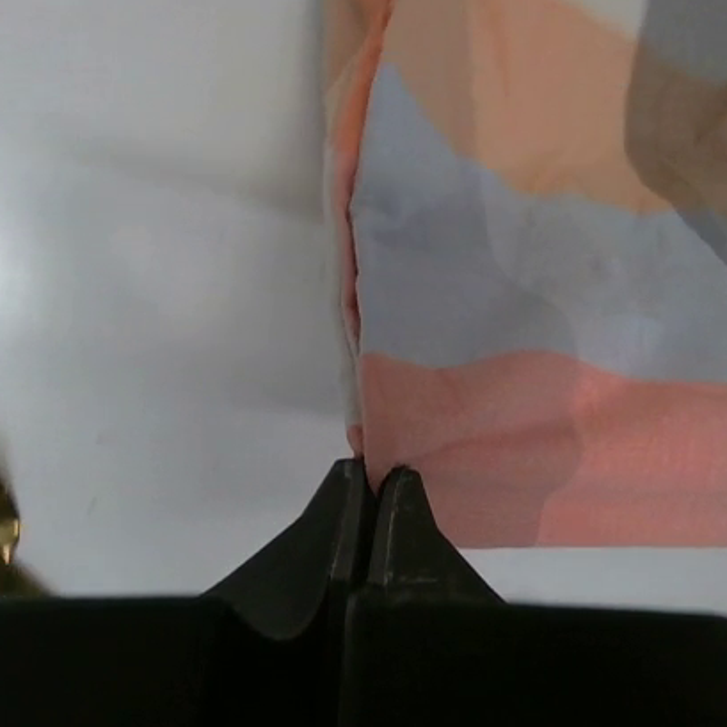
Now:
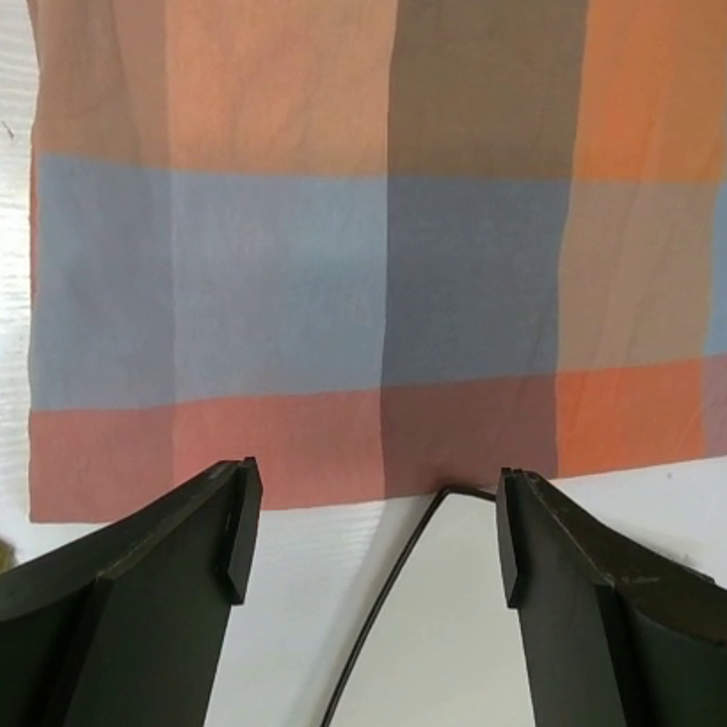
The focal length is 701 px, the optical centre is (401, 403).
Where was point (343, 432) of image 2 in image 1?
hidden
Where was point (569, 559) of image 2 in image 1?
on the gripper
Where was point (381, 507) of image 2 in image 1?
hidden
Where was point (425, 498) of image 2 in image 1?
hidden
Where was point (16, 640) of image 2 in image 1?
on the gripper
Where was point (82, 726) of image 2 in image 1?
on the gripper
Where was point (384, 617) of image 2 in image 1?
out of view
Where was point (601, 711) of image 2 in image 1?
on the gripper
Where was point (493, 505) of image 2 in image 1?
hidden
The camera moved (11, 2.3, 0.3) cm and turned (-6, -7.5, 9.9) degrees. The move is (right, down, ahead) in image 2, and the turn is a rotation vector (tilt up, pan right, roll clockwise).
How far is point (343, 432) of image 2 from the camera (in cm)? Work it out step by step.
Same point in image 1: hidden, so can't triangulate
Depth by eye ≈ 35.1 cm
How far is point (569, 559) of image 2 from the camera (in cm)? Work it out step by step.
Same point in image 1: it moves with the camera, so can't triangulate
Depth by eye ≈ 9.5 cm
